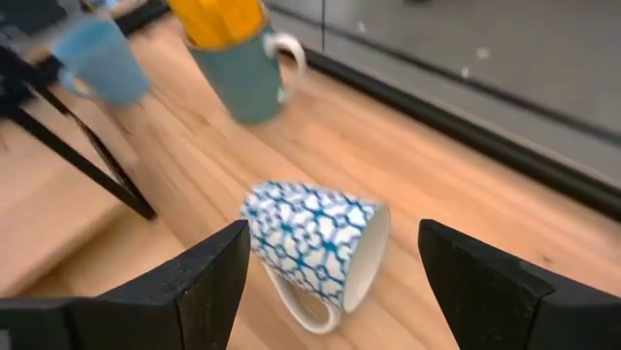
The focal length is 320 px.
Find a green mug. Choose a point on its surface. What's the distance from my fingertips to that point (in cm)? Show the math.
Where the fingertips would meet: at (338, 231), depth ~ 10.9 cm
Green mug: at (240, 68), depth ~ 33.2 cm
Ahead = object depth - fingertip depth = 33.2 - 10.9 = 22.3 cm
Right of the fingertips ~ -8.2 cm
Down from the fingertips ~ -13.3 cm
Distance = sqrt(ahead**2 + right**2 + down**2) = sqrt(22.3**2 + (-8.2)**2 + (-13.3)**2) = 27.2 cm
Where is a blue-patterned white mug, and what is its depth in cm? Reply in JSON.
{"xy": [320, 228], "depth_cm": 20.5}
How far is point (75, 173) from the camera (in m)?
0.341
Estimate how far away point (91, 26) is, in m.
0.432
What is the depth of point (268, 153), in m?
0.369
